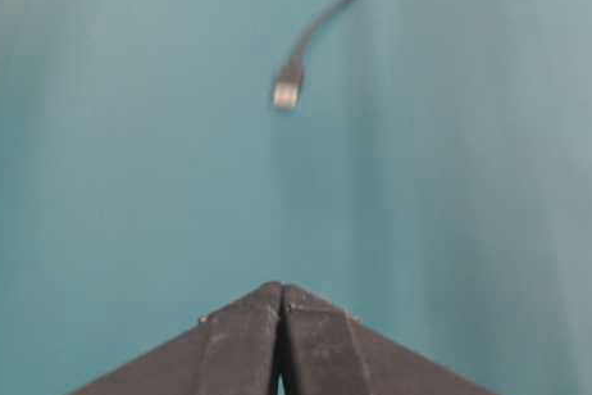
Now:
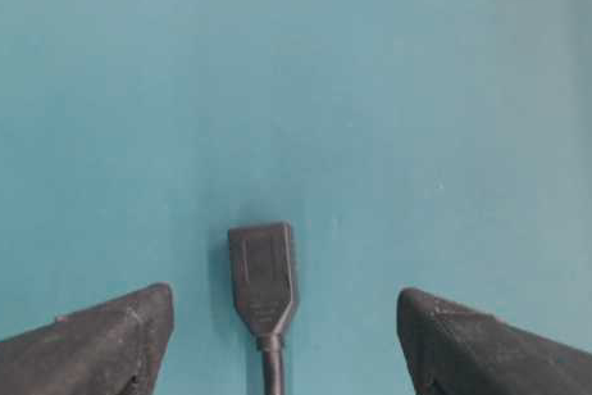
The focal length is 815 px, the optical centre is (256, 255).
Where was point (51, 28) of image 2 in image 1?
[106, 321]
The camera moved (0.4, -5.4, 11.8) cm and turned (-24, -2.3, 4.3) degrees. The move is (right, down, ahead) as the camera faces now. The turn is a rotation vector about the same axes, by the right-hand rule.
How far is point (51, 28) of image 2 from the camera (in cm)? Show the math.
Match in image 1: (106, 321)
Lens distortion: small
Corrected for the turn = (106, 321) rotated by (24, 2.3, -4.3) degrees = (125, -20)
Parallax in x = 125 - 51 = 74 px
Pixels from centre = 125 - 256 = -131 px
Depth = (focal length * move right - pixels from centre * move ahead) / parallax = (815 * 0.4 - (-131) * 11.8) / 74 = (326 - (-1545.8)) / 74 = 1871.8 / 74 = 25.3 cm
